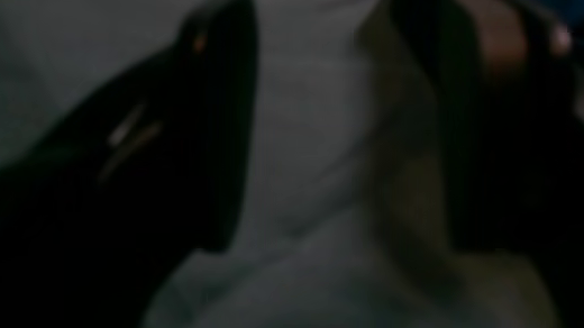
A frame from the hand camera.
How far does the camera sit from point x=367, y=219 in m? No need to be exact.
Answer:
0.21 meters
What's the camera's distance to point x=402, y=138 in m? No need to be exact.
Answer:
0.22 meters
Work out how far point x=279, y=43 is from the camera's viewpoint. I need it in m. No need to be exact.
Answer:
0.21 meters
Checking: how far is point x=332, y=27 from my camera right now in m? No need to be exact.
Answer:
0.22 meters
Distance of point x=358, y=42 from camera < 0.4 meters?
Answer:
Yes
